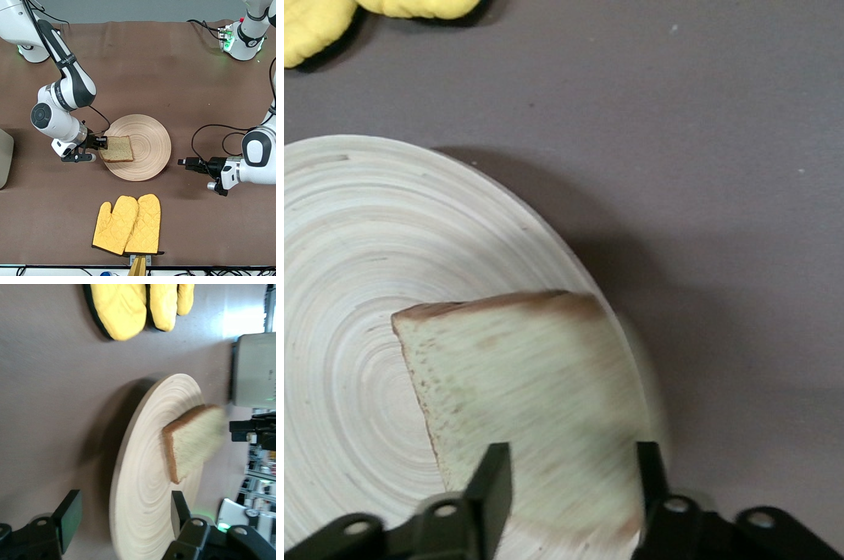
* **the toast at <534, 384> separation from fingertips:** 3cm
